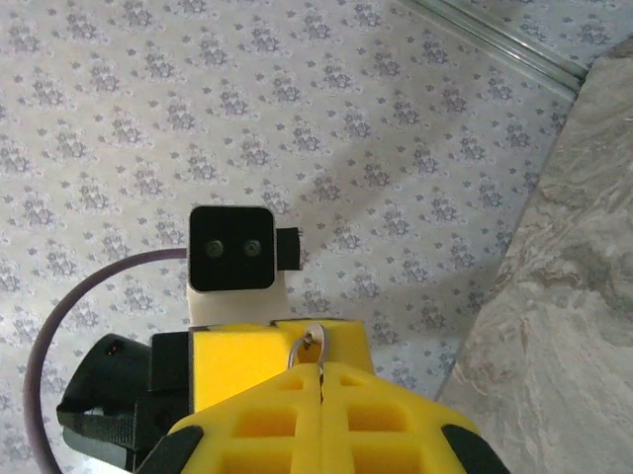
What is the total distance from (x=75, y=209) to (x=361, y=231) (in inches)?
17.88

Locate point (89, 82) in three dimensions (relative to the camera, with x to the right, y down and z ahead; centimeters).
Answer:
(-35.1, -23.9, 58.7)

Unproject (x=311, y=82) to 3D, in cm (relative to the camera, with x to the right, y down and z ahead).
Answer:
(-1.1, -25.6, 63.5)

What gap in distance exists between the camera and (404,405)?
71 mm

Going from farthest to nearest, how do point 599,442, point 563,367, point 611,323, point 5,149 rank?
point 5,149 → point 563,367 → point 611,323 → point 599,442

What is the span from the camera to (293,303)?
2.092ft

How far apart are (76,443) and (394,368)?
1.709ft

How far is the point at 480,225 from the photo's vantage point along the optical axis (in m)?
0.67

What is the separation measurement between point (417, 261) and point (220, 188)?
348mm

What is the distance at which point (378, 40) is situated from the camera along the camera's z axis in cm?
64.4

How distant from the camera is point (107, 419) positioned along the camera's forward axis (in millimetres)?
209

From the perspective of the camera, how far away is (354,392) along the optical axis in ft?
0.25

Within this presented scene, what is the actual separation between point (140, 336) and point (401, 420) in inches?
23.24

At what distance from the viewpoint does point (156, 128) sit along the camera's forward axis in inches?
23.54

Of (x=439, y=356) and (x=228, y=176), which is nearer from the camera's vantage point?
(x=228, y=176)

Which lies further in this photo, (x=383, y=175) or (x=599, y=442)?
(x=383, y=175)

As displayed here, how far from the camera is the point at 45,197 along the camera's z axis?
0.59 metres
